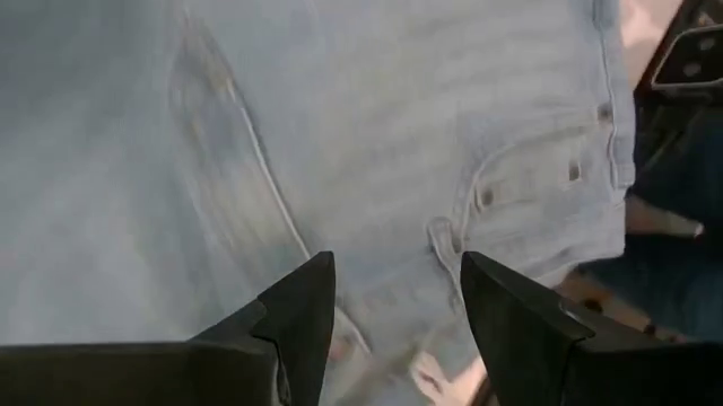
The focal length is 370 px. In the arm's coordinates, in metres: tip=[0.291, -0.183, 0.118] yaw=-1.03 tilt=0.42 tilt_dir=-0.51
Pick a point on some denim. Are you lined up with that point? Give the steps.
Denim: pixel (242, 134)
Spot straight below the gripper: (315, 215)
Gap right in the picture ≈ -0.037 m
Gap up in the picture ≈ 0.045 m
Picture right, in the arm's axes = (cos(yaw), sin(yaw)) = (cos(-1.03), sin(-1.03)) = (0.515, -0.857)
Picture up, in the arm's axes = (-sin(yaw), cos(yaw)) = (0.857, 0.515)
Move = gap right × picture right + gap up × picture up = -0.037 × (0.515, -0.857) + 0.045 × (0.857, 0.515) = (0.020, 0.055) m
New position = tip + move = (0.291, -0.183) + (0.020, 0.055) = (0.311, -0.128) m
Distance to move = √(0.020² + 0.055²) = 0.059 m
Lined up (within 0.02 m)? 0.059 ≥ 0.02, so no
